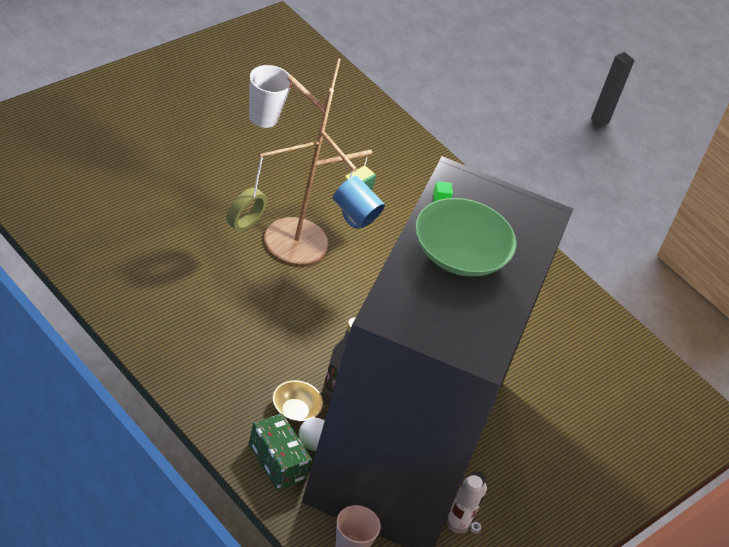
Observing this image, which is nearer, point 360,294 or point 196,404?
point 196,404

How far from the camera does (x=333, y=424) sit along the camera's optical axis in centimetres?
286.0

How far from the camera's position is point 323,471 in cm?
296.2

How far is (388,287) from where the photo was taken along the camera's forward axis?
2.748 metres

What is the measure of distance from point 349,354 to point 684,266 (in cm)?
221.8

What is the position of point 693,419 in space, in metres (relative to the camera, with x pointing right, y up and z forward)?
(0.723, -0.321, 3.402)

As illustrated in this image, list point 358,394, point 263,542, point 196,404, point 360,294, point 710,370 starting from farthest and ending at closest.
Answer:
point 710,370 > point 263,542 > point 360,294 > point 196,404 > point 358,394

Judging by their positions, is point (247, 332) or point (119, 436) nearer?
point (119, 436)

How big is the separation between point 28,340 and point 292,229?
2.632ft

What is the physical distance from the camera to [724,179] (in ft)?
14.588

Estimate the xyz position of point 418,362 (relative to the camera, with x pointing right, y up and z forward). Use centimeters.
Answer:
(9.3, -15.4, 267.4)

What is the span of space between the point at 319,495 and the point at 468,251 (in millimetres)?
574

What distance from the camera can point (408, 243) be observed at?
2835 millimetres

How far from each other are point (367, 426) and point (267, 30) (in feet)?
5.088

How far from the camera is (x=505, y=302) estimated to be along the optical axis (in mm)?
2778

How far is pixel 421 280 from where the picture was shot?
277.6 centimetres

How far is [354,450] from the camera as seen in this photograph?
2.888m
